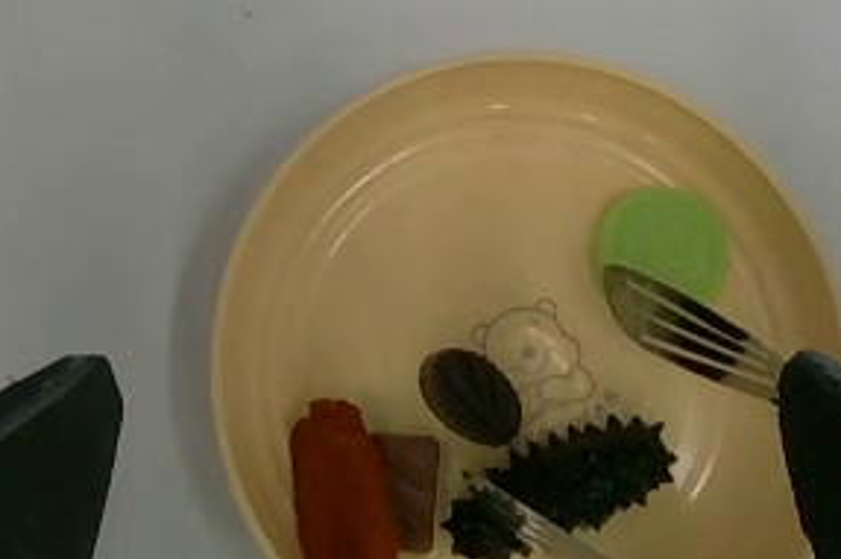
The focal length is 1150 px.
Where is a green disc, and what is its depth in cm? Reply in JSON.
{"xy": [666, 235], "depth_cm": 37.9}
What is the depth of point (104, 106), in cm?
37.4
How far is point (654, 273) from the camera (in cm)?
37.7
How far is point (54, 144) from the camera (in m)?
0.369
